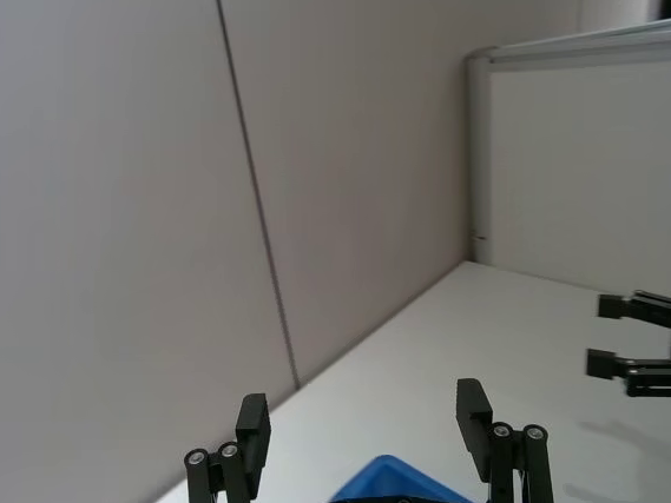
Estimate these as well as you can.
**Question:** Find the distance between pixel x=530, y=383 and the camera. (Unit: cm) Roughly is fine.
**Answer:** Approximately 55 centimetres.

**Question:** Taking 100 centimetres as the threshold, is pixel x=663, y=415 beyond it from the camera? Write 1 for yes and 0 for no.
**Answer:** 0

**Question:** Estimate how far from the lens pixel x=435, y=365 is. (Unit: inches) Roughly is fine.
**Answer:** 24 inches from the camera.

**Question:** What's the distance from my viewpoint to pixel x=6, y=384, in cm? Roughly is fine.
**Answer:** Maybe 35 centimetres.

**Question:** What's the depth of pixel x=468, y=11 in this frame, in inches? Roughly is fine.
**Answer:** Pixel x=468, y=11 sits about 29 inches away.

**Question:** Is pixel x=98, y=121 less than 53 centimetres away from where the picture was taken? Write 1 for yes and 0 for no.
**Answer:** 1

